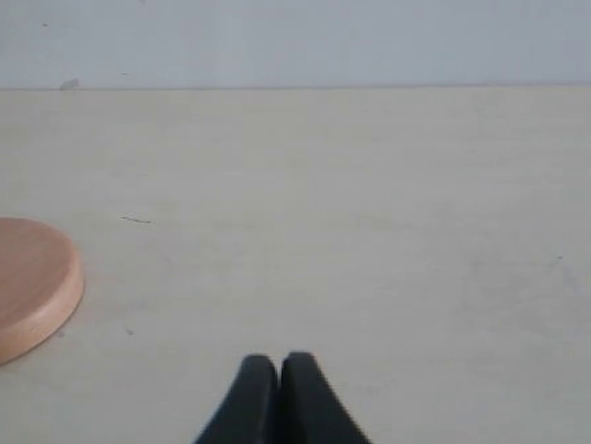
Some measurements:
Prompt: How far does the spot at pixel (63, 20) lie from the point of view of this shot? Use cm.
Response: 63.9 cm.

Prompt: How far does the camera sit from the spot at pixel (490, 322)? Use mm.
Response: Looks like 392 mm.

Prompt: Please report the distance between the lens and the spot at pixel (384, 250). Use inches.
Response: 17.7 in, roughly.

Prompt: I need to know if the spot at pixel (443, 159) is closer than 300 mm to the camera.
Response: No

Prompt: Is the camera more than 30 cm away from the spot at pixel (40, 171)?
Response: Yes

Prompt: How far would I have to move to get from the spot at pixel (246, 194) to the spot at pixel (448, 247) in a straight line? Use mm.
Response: I'd say 160 mm.

